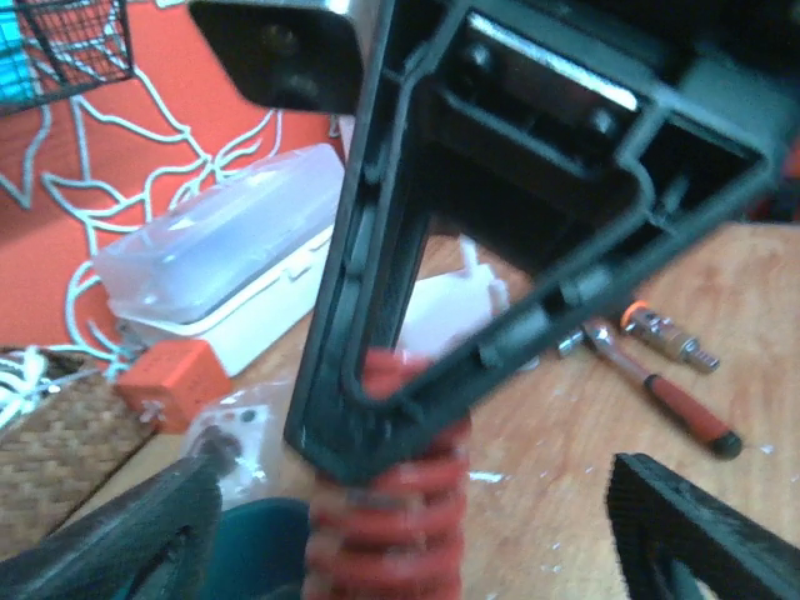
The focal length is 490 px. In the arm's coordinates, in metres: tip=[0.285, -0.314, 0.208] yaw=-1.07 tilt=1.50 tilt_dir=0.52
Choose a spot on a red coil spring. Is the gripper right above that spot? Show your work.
Red coil spring: at (388, 540)
Going straight down, the gripper lands at: (412, 477)
Offset right in the picture ≈ -0.002 m
Offset up in the picture ≈ -0.020 m
Picture right, in the arm's axes = (cos(yaw), sin(yaw)) = (cos(-1.07), sin(-1.07)) = (0.480, -0.877)
Picture up, in the arm's axes = (-sin(yaw), cos(yaw)) = (0.877, 0.480)
Move = offset right * picture right + offset up * picture up = -0.002 * (0.480, -0.877) + (-0.020) * (0.877, 0.480) = (-0.018, -0.008) m
Goal = tip + move = (0.285, -0.314) + (-0.018, -0.008) = (0.267, -0.322) m
Distance to move = sqrt((-0.018)^2 + (-0.008)^2) = 0.01970 m
Lined up (within 0.02 m)? 0.01970 < 0.02, so yes
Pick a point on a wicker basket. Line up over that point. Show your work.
Wicker basket: at (63, 450)
Going straight down, the gripper lands at: (412, 477)
Offset right in the picture ≈ -0.292 m
Offset up in the picture ≈ 0.183 m
Picture right, in the arm's axes = (cos(yaw), sin(yaw)) = (cos(-1.07), sin(-1.07)) = (0.480, -0.877)
Picture up, in the arm's axes = (-sin(yaw), cos(yaw)) = (0.877, 0.480)
Move = offset right * picture right + offset up * picture up = -0.292 * (0.480, -0.877) + 0.183 * (0.877, 0.480) = (0.020, 0.344) m
Goal = tip + move = (0.285, -0.314) + (0.020, 0.344) = (0.305, 0.030) m
Distance to move = sqrt(0.020^2 + 0.344^2) = 0.345 m
Lined up before the move (within 0.02 m)? 0.345 >= 0.02, so no
